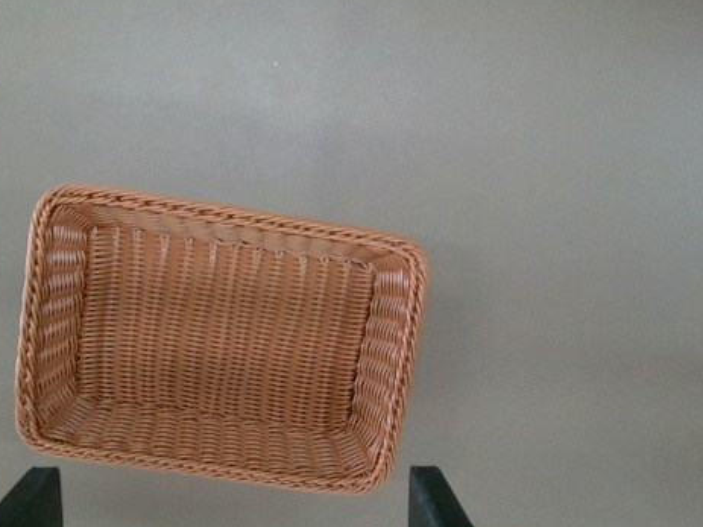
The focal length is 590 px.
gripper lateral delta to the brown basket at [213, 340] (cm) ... left: 4.9
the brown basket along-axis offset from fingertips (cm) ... 40.8
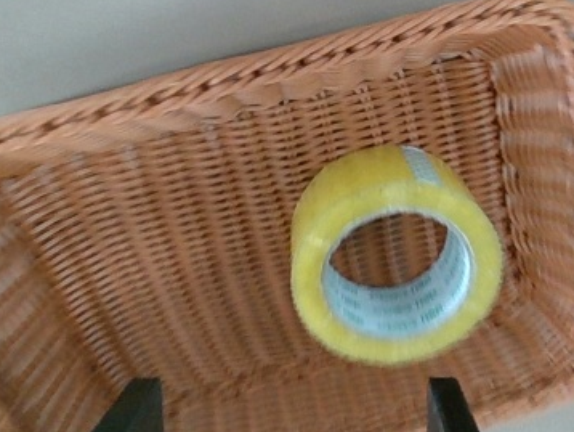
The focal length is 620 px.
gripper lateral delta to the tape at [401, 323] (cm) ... right: 4.8
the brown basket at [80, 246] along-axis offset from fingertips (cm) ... 19.1
